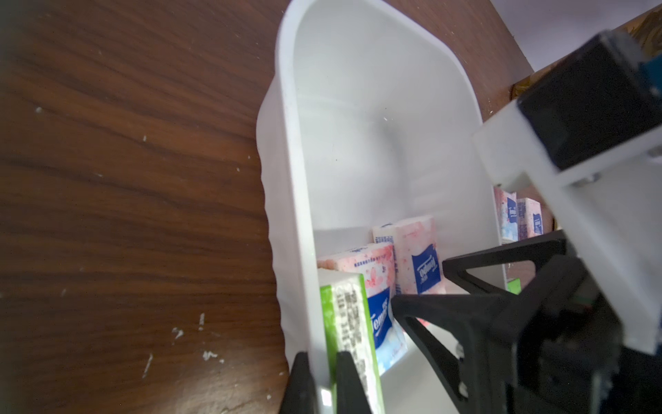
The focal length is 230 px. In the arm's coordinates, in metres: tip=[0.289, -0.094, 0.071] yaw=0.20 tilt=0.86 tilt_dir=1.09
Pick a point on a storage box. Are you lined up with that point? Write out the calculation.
Storage box: pixel (290, 200)
Where the gripper would land if lowered straight down: (283, 329)
Error right in the picture ≈ -0.024 m (measured in the arm's xy plane; from this camera angle, the point appears right of the landing spot)
Error up in the picture ≈ 0.055 m
Picture right, in the arm's axes = (cos(yaw), sin(yaw)) = (cos(0.20), sin(0.20)) = (0.980, 0.199)
Picture up, in the arm's axes = (-sin(yaw), cos(yaw)) = (-0.199, 0.980)
Move = error right × picture right + error up × picture up = -0.024 × (0.980, 0.199) + 0.055 × (-0.199, 0.980) = (-0.034, 0.049) m
Goal = tip + move = (0.289, -0.094) + (-0.034, 0.049) = (0.255, -0.045) m
Distance to move = √((-0.034)² + 0.049²) = 0.060 m
Lined up (within 0.02 m)? 0.060 ≥ 0.02, so no
